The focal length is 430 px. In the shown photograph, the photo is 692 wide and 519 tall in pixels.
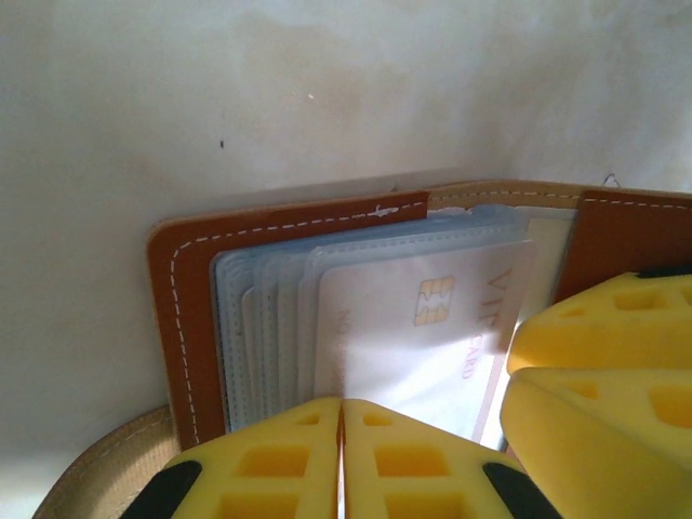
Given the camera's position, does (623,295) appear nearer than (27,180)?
No

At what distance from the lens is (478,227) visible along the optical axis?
8.9 cm

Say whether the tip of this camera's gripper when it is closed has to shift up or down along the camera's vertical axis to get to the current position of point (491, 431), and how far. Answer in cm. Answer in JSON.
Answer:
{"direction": "down", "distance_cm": 1.9}

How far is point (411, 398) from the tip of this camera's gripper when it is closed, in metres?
0.018

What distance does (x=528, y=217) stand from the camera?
102 millimetres

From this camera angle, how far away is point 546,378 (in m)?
0.080

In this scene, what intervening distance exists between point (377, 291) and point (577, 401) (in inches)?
1.55

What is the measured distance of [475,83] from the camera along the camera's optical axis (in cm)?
8.9

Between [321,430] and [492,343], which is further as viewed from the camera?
[492,343]

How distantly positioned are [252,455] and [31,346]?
0.135 ft

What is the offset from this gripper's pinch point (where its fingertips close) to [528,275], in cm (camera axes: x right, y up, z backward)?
(4.3, 3.1, -0.5)

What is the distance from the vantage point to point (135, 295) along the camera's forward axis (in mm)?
75

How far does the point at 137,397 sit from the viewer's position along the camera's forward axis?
0.084 metres

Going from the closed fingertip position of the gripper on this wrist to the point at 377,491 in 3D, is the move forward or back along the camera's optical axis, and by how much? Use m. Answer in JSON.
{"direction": "back", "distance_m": 0.037}

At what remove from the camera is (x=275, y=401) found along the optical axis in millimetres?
87

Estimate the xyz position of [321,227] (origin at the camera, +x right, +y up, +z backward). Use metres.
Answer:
(-0.003, 0.007, -0.081)

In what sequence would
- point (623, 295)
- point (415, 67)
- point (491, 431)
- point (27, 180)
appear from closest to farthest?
point (27, 180)
point (415, 67)
point (623, 295)
point (491, 431)

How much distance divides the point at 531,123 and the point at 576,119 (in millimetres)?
17

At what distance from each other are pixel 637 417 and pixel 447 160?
6.0 cm

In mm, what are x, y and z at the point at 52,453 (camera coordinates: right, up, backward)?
(-55, -37, -81)

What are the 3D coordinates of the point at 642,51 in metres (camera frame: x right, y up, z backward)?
(0.079, 0.055, -0.109)

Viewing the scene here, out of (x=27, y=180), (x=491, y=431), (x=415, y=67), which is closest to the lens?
(x=27, y=180)

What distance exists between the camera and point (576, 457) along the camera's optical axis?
0.072 metres

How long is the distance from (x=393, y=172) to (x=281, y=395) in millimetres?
51

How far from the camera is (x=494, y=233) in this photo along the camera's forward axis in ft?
0.296

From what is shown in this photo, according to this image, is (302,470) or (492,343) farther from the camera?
(492,343)

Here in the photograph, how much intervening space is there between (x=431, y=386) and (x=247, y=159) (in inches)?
2.63
